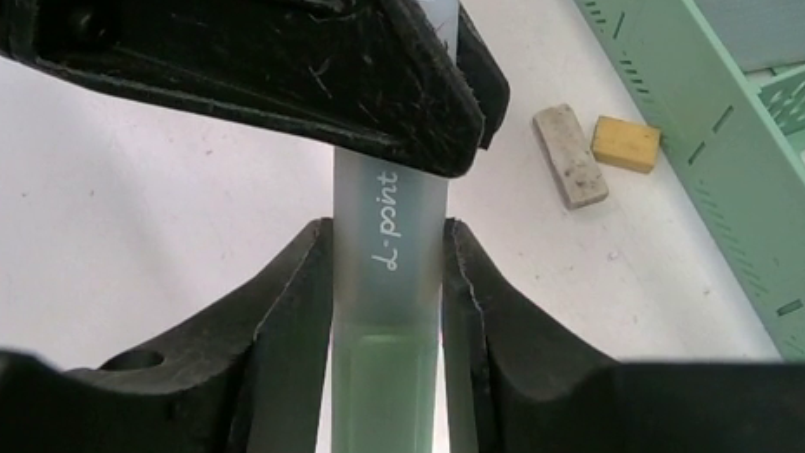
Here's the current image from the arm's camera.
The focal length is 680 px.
Question: If I slice the image with a vertical cut through the gripper, which piece, left or right, would not contain the yellow block @ (628,144)?
Answer: left

Question: Pushing the yellow block @ (628,144) leftward: does that bring it nearer the image centre?
Answer: yes

